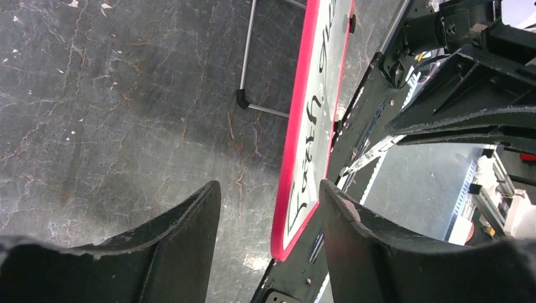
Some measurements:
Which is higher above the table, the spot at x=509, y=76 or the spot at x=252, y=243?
The spot at x=509, y=76
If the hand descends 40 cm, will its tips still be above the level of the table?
No
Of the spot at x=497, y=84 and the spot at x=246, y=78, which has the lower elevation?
The spot at x=246, y=78
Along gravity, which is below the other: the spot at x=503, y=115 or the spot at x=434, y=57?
The spot at x=434, y=57
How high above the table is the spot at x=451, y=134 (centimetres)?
Approx. 21.3 cm
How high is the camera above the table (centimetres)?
Approx. 31.8 cm
